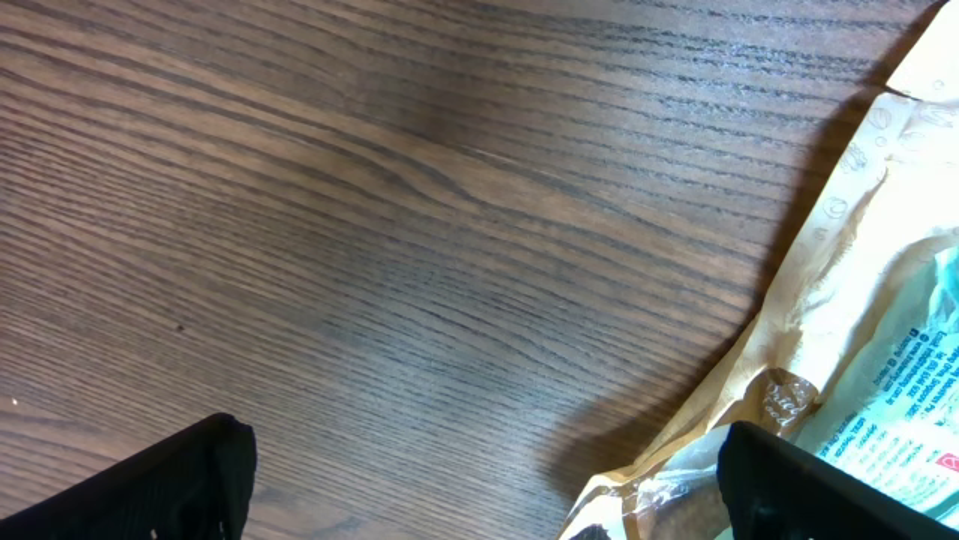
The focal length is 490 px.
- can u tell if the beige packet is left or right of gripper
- right
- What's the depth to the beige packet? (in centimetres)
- ~12.7 cm
